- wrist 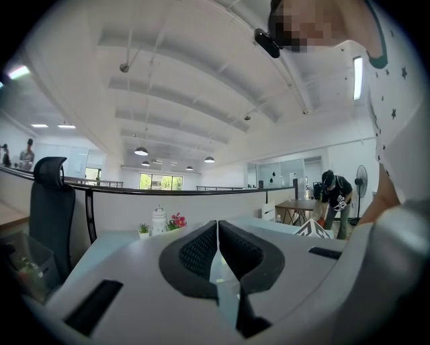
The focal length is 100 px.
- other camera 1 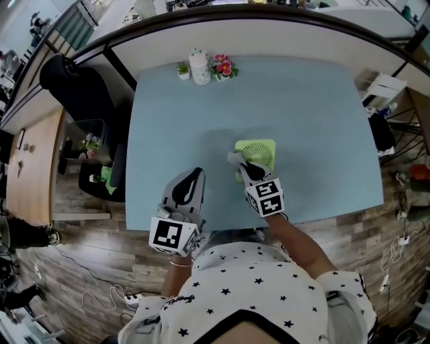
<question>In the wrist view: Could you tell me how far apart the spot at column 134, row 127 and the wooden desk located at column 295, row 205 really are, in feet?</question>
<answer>Somewhere around 19.3 feet.</answer>
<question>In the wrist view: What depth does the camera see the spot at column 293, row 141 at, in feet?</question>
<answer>It's about 10.2 feet away.</answer>
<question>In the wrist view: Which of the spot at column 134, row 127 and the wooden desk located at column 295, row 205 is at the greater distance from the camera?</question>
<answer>Looks like the spot at column 134, row 127.</answer>
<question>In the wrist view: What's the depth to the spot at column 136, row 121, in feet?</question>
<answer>Roughly 10.4 feet from the viewpoint.</answer>
